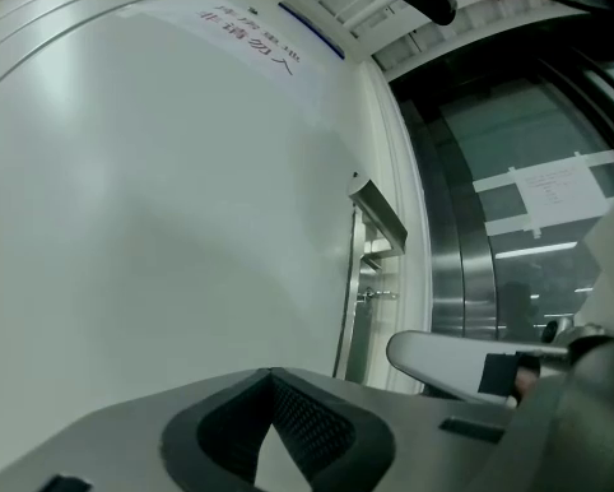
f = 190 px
In three-dimensional space, how far apart are the surface at (213, 348) and the surface at (130, 158)? A rough figure will do.

About 0.15 m, straight-line.

When you look at this photo, can you tell me which of the two, the surface at (265, 167) or the surface at (130, 158), is positioned farther away from the camera that took it?

The surface at (265, 167) is more distant.

Guess how far the surface at (284, 330) is from the lens. A rough figure will do.

Depth: 0.16 m.

What's the distance between the surface at (316, 128) and the surface at (308, 108)? A rough figure will do.

About 0.04 m, straight-line.

Pick the farther one: the surface at (213, 348) or the surface at (308, 108).

The surface at (308, 108) is further.

What distance separates the surface at (280, 311) from the camera? A rough figure will do.

0.16 m or so.

Next, the distance between the surface at (265, 167) and the surface at (280, 311). A rough figure will do.

About 0.14 m.

